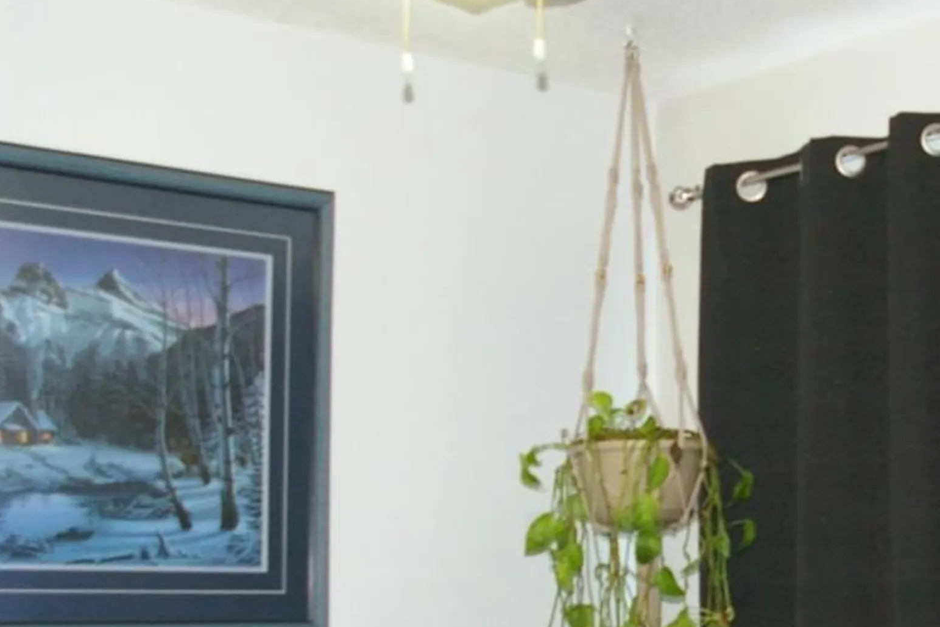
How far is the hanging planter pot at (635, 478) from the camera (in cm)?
332.0
